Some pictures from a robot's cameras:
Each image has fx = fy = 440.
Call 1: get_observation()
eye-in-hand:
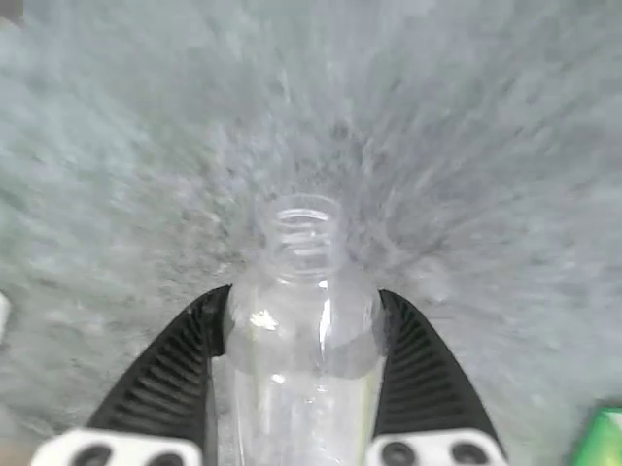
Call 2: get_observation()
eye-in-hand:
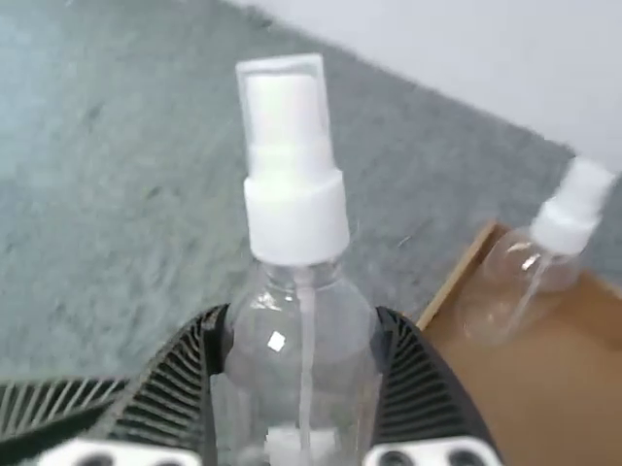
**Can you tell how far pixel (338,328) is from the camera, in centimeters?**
About 11.2 cm.

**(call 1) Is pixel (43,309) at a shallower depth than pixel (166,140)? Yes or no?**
No.

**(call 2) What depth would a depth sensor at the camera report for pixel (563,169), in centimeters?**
About 49.9 cm.

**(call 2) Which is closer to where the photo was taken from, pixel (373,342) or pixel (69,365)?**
Pixel (373,342).

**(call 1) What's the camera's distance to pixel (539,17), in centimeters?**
About 14.7 cm.

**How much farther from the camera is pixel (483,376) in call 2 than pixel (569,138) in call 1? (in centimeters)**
17.6 cm.

